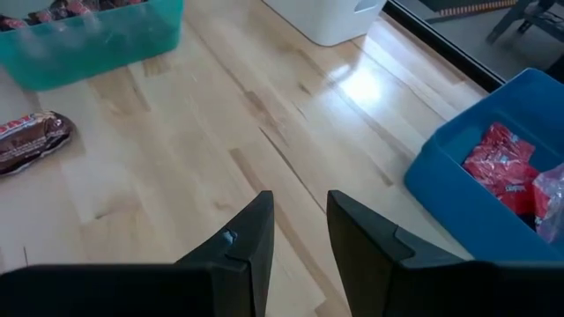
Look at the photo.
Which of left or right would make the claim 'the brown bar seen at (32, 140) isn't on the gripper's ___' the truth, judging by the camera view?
right
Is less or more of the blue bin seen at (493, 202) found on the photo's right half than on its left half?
more
